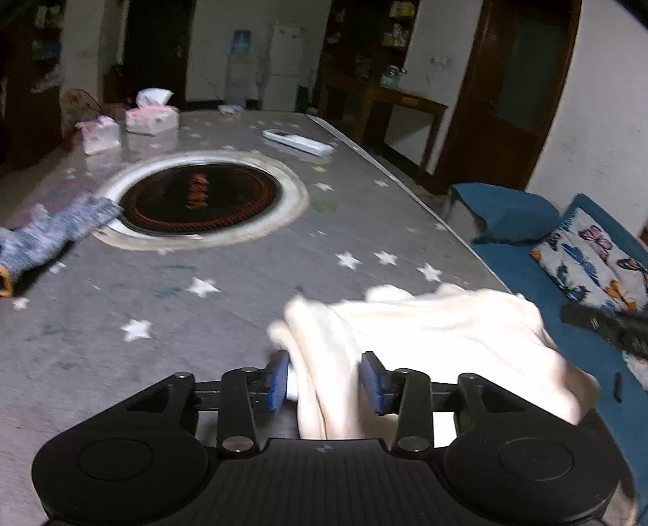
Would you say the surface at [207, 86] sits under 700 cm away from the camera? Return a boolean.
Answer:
True
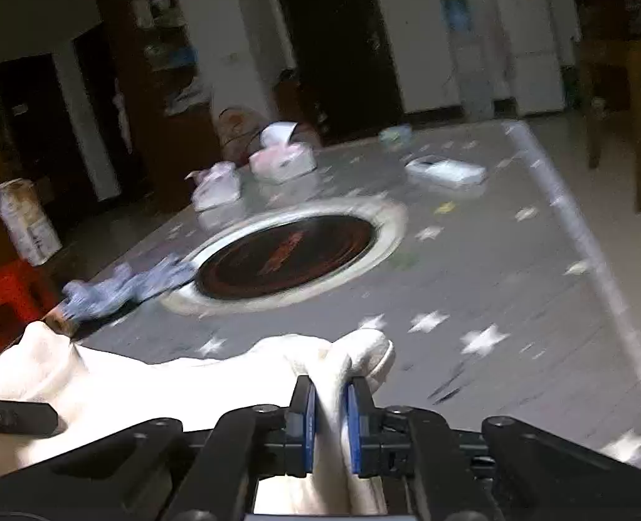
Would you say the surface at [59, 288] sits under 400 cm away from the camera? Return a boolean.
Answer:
True
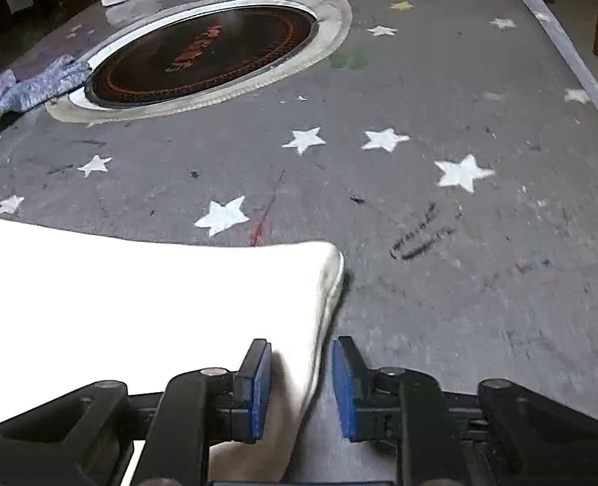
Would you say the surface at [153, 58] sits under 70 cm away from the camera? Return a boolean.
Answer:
True
